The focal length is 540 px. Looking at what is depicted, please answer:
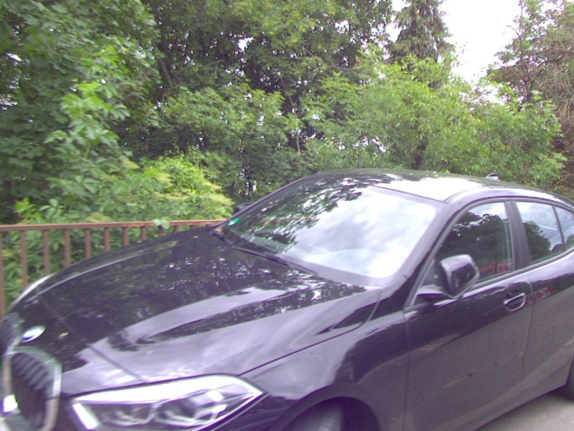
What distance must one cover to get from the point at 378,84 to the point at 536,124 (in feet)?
14.4

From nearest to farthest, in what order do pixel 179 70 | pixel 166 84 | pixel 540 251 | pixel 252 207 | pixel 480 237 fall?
pixel 480 237 → pixel 252 207 → pixel 540 251 → pixel 179 70 → pixel 166 84

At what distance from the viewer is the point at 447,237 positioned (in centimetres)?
346

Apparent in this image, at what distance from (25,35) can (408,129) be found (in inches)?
320

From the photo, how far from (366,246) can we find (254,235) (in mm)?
981

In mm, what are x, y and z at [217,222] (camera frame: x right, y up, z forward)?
(-437, -37, 3458)

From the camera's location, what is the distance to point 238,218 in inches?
138

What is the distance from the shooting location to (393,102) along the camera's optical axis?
9883mm

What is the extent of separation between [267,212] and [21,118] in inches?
132

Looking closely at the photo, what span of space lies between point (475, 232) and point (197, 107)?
8.82m

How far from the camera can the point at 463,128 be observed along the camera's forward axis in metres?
10.7

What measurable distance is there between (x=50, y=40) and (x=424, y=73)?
7.61 metres

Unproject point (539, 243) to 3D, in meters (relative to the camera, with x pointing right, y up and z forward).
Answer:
(1.80, -0.19, 3.80)

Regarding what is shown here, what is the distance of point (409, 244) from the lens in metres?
4.59

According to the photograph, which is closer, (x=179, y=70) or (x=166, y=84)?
(x=179, y=70)

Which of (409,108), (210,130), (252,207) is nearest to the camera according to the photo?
(252,207)

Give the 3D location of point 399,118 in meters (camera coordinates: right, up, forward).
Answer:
(2.05, 1.69, 9.71)

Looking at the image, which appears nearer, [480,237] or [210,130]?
[480,237]

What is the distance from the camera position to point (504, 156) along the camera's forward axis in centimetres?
1170

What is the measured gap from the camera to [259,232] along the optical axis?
3667mm

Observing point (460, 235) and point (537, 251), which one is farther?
point (537, 251)

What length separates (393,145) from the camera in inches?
436

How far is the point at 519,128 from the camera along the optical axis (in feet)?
37.5
